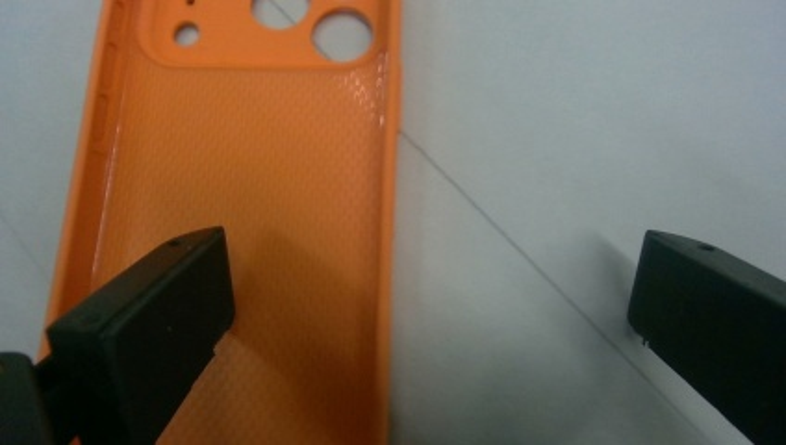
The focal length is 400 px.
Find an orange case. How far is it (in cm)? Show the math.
Position in the image: (238, 138)
Edges: (67, 213), (390, 225)
Apparent span = sqrt((390 - 67)**2 + (225 - 213)**2) = 323 px
Actual span ~ 7.8 cm
Depth = focal length * actual span / apparent span = 400 * 7.8 / 323 = 9.7 cm
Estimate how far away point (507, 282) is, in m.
0.099
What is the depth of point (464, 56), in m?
0.112
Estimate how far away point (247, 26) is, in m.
0.113
